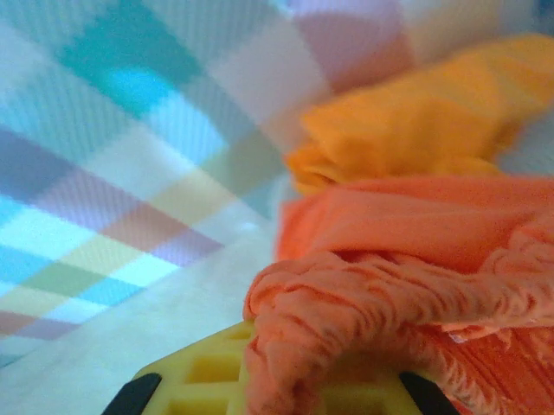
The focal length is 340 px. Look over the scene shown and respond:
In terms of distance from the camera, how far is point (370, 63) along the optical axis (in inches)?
13.70

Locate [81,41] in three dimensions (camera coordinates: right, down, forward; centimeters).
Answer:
(-15.0, -13.2, 26.5)

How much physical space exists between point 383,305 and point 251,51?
289 mm

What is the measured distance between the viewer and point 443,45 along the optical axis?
35.1 centimetres

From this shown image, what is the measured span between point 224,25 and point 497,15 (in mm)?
275

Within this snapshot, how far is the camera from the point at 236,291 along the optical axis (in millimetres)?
500

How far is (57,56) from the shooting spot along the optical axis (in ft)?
0.884

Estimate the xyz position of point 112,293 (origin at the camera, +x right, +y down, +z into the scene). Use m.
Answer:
(-0.280, 0.148, 0.589)

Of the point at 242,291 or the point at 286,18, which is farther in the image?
the point at 242,291

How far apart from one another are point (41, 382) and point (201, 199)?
523mm

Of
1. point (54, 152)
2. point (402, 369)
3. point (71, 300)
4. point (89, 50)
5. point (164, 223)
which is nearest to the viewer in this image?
point (402, 369)

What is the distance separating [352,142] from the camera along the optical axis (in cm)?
29.1

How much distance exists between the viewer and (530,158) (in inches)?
13.64

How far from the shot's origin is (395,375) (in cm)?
6.1

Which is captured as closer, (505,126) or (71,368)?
(505,126)

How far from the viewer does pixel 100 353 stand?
591mm

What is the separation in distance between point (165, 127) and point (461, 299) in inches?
12.87
